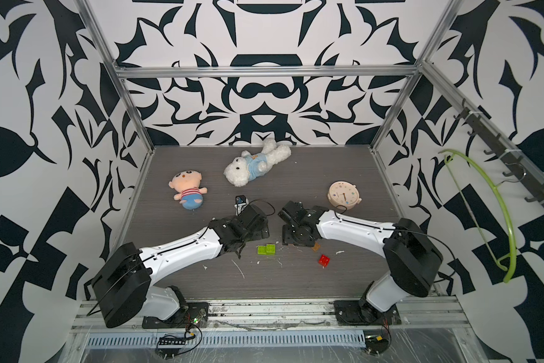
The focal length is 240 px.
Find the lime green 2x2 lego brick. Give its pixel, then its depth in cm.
(271, 248), 86.8 cm
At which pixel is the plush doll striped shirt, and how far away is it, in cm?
(188, 182), 98.9 cm
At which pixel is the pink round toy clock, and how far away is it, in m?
(341, 193), 1.017 m
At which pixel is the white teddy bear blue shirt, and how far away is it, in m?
(240, 170), 1.020 m
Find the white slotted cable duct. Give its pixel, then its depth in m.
(206, 339), 0.714 m
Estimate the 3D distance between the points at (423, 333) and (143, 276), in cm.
83.6
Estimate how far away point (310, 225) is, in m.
0.64
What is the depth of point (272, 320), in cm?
74.5
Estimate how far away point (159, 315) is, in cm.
59.6
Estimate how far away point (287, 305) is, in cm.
77.6
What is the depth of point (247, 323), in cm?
74.3
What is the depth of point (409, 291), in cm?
48.7
